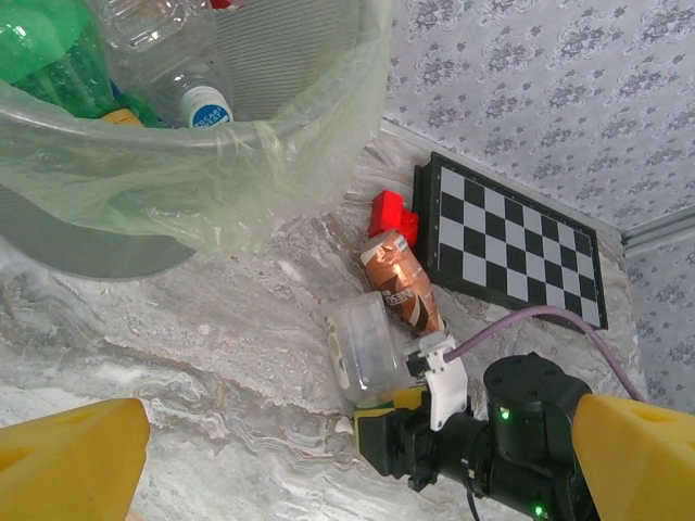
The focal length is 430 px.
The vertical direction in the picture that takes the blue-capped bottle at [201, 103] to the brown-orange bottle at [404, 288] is down.
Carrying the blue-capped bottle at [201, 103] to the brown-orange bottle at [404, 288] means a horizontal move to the right in the frame.
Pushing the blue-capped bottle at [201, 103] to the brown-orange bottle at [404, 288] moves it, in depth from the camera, farther
